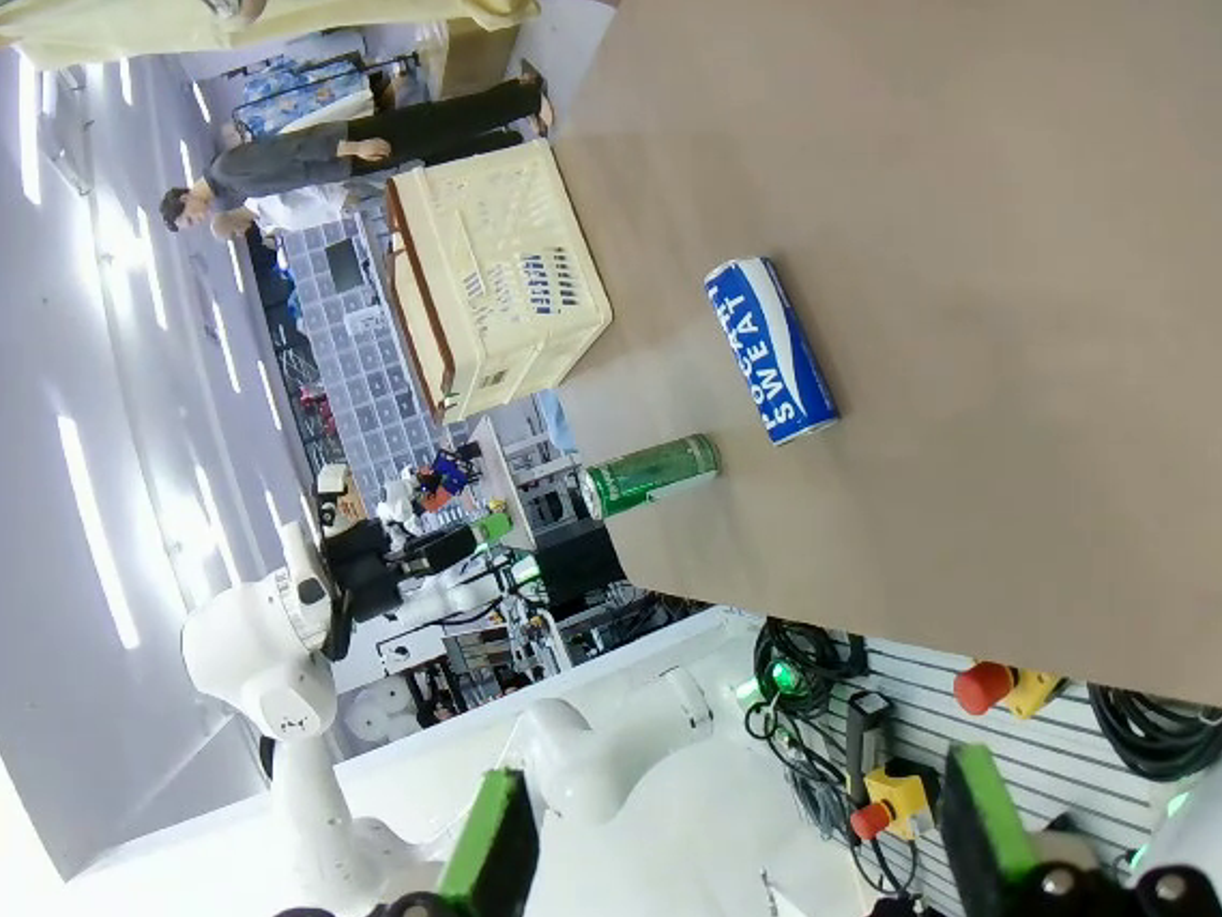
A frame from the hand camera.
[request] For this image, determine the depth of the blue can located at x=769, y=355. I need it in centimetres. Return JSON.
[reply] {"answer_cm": 51.3}
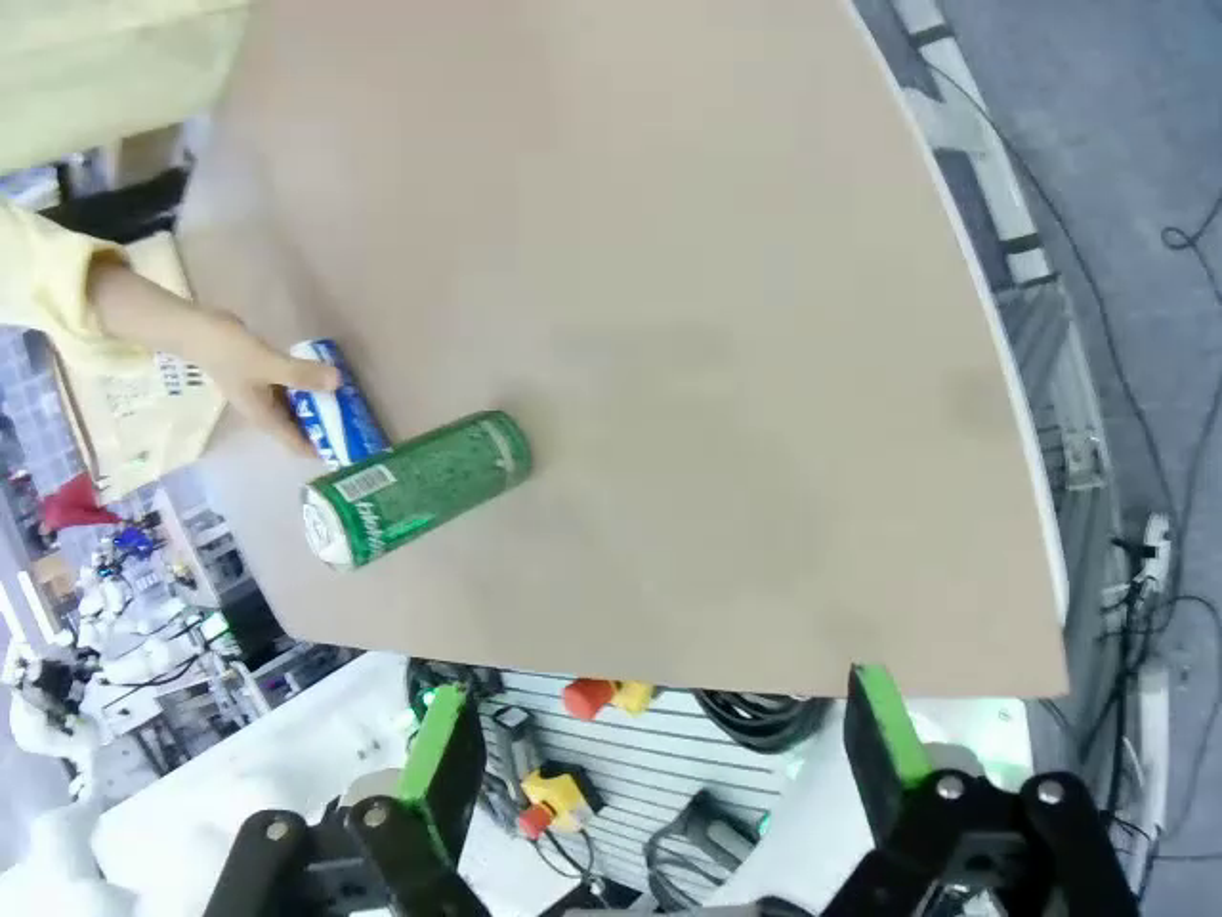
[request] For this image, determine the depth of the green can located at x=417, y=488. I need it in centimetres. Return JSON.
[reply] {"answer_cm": 34.0}
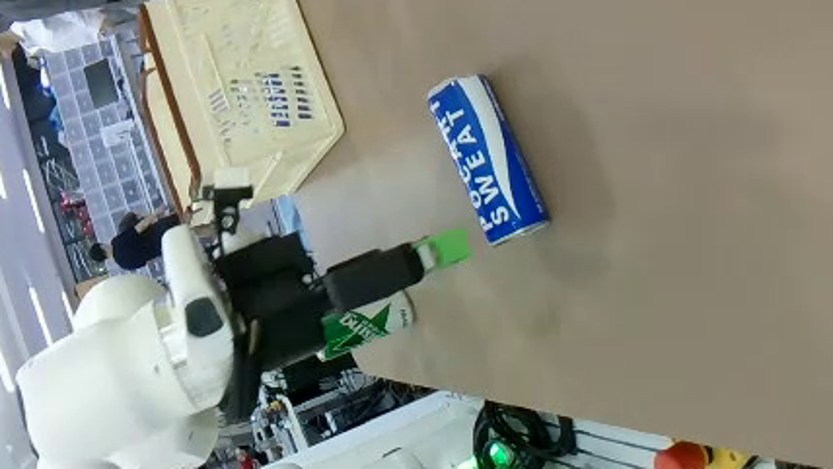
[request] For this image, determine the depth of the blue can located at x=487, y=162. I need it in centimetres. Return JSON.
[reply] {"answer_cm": 51.2}
